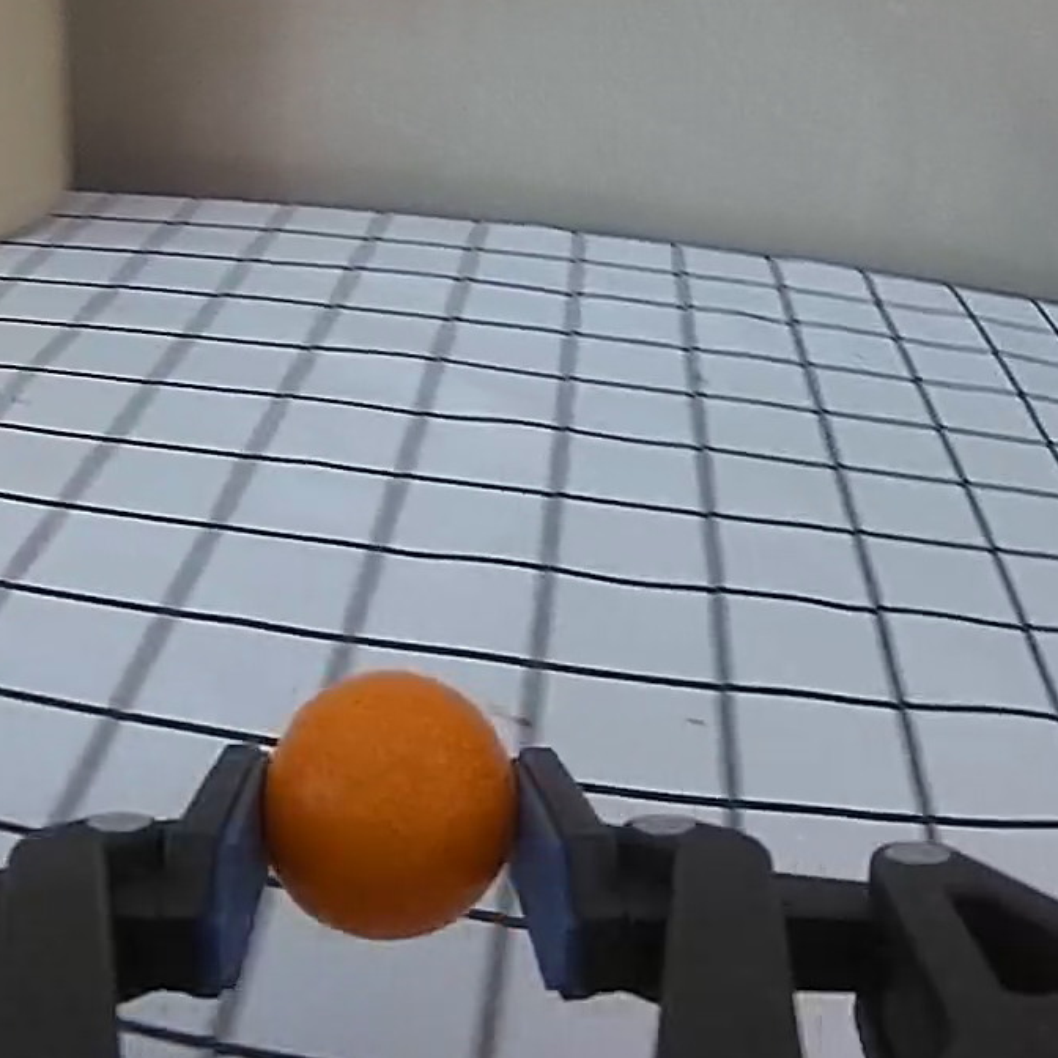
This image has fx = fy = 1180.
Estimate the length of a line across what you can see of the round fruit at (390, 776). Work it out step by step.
Real span ≈ 3.2 cm
Endpoints: (390, 671), (390, 939)
Apparent span = 939 - 671 = 268 px
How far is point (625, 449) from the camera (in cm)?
38.1
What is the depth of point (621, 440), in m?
0.386
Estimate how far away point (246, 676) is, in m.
0.280
